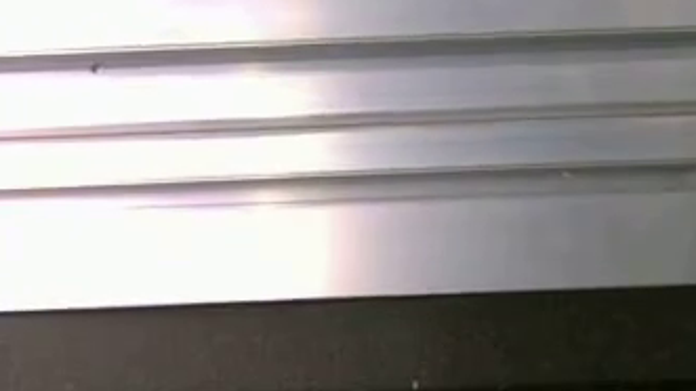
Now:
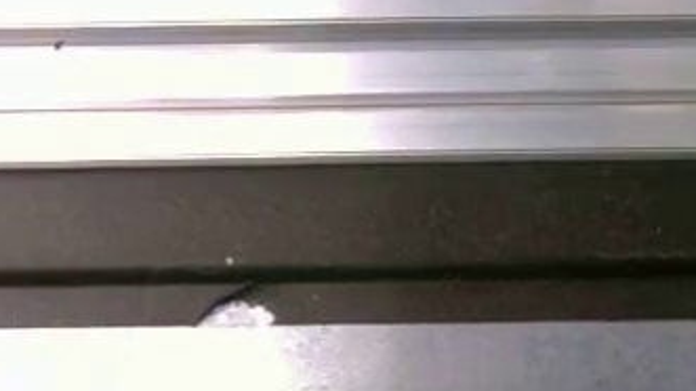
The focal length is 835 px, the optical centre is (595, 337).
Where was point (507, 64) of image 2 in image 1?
[540, 79]
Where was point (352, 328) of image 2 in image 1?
out of view
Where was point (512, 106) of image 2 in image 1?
[546, 120]
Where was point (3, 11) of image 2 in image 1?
[42, 38]
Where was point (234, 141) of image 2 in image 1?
[275, 162]
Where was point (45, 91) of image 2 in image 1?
[86, 116]
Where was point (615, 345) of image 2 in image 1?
out of view
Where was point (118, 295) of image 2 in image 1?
out of view
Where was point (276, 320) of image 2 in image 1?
out of view
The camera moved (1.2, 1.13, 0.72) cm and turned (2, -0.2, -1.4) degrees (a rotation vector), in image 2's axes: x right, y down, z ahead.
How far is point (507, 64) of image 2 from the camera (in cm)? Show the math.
Match in image 1: (540, 79)
Lens distortion: small
Corrected for the turn = (540, 79) rotated by (-2, 0.2, 1.4) degrees = (549, 109)
Parallax in y = 109 - 64 = 45 px
Pixels from centre = 109 - 337 = -228 px
Depth = (focal length · move down - pixels from centre · move ahead) / parallax = (835 · 1.13 - (-228) · 0.72) / 45 = (943.55 - (-164.16)) / 45 = 1107.71 / 45 = 24.6 cm
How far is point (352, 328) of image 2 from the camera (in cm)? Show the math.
Match in image 1: out of view, so can't triangulate
Depth by eye ≈ 6.1 cm
